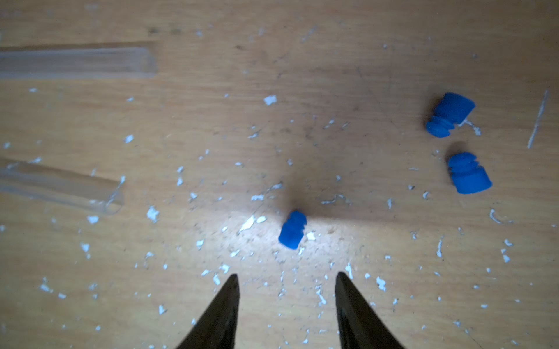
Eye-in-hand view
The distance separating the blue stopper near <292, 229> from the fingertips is 37 millimetres.
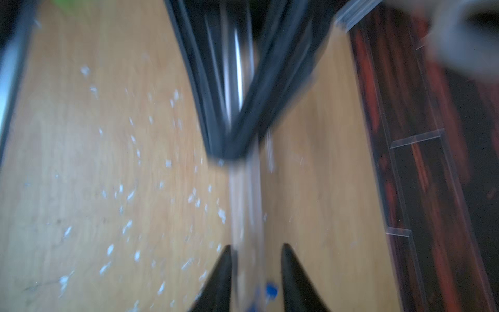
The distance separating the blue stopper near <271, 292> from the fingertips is 250 millimetres.
